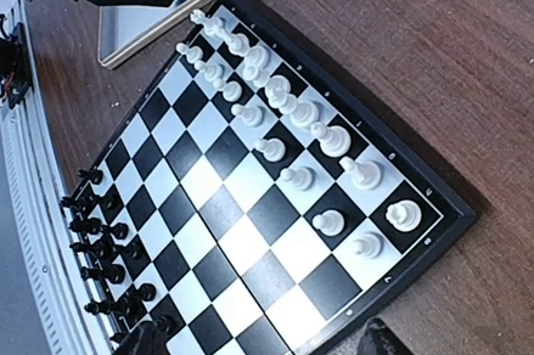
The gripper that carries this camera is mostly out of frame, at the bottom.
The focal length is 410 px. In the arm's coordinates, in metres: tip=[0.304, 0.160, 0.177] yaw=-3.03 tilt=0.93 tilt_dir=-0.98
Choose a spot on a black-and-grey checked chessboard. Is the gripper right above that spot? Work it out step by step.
Black-and-grey checked chessboard: pixel (262, 292)
Going straight down, the gripper lands at: (406, 295)
Offset right in the picture ≈ -0.094 m
Offset up in the picture ≈ 0.006 m
Picture right, in the arm's axes = (cos(yaw), sin(yaw)) = (cos(-3.03), sin(-3.03)) = (-0.994, -0.111)
Picture up, in the arm's axes = (-sin(yaw), cos(yaw)) = (0.111, -0.994)
Move = offset right × picture right + offset up × picture up = -0.094 × (-0.994, -0.111) + 0.006 × (0.111, -0.994) = (0.094, 0.004) m
New position = tip + move = (0.304, 0.160) + (0.094, 0.004) = (0.398, 0.164) m
Length of the move = √(0.094² + 0.004²) = 0.094 m
Lined up (within 0.02 m)? 0.094 ≥ 0.02, so no
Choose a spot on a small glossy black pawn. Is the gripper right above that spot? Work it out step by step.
Small glossy black pawn: pixel (94, 176)
Going straight down, the gripper lands at: (406, 295)
Offset right in the picture ≈ -0.281 m
Offset up in the picture ≈ 0.110 m
Picture right, in the arm's axes = (cos(yaw), sin(yaw)) = (cos(-3.03), sin(-3.03)) = (-0.994, -0.111)
Picture up, in the arm's axes = (-sin(yaw), cos(yaw)) = (0.111, -0.994)
Move = offset right × picture right + offset up × picture up = -0.281 × (-0.994, -0.111) + 0.110 × (0.111, -0.994) = (0.292, -0.078) m
New position = tip + move = (0.304, 0.160) + (0.292, -0.078) = (0.596, 0.082) m
Length of the move = √(0.292² + (-0.078)²) = 0.302 m
Lined up (within 0.02 m)? 0.302 ≥ 0.02, so no
